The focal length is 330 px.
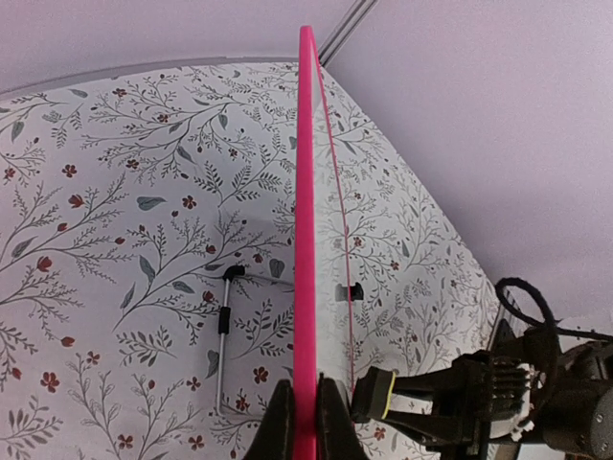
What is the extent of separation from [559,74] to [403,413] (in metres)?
0.649

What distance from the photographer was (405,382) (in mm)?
235

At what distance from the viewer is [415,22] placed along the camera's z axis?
0.595 metres

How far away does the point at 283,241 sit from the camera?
0.397 metres

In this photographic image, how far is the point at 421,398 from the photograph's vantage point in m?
0.255

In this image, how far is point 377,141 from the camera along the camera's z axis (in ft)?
2.172

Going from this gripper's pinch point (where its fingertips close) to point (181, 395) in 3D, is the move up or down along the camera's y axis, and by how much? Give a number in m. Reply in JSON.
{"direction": "down", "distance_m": 0.097}

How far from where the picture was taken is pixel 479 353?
243 millimetres

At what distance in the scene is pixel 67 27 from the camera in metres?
0.280

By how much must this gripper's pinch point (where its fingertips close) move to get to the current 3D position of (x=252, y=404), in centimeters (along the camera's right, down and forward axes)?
(-4.9, 11.8, 18.3)

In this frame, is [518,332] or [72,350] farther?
[518,332]

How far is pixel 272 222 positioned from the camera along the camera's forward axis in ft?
1.318

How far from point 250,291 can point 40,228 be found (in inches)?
8.94

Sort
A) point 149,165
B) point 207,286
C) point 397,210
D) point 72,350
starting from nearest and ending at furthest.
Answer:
point 72,350 → point 207,286 → point 149,165 → point 397,210

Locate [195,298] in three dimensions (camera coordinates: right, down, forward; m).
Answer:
(-0.105, 0.071, 0.302)

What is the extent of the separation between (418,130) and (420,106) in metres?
0.056

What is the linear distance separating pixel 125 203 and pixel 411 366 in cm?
40.8

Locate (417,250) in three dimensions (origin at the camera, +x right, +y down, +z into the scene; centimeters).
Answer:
(19.6, 4.3, 54.2)

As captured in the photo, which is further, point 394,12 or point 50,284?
point 394,12

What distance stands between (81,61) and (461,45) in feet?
2.257

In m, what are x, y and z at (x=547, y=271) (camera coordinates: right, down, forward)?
(0.556, 0.104, 0.598)

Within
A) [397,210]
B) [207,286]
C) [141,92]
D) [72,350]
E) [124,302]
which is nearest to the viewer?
[72,350]

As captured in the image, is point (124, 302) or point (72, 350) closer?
point (72, 350)

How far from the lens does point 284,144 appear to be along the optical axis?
0.490 metres

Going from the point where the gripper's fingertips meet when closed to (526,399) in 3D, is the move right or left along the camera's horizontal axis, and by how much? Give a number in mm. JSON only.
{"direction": "right", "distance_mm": 134}

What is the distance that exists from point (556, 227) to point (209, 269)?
68.2 centimetres

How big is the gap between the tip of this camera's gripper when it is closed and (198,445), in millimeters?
216
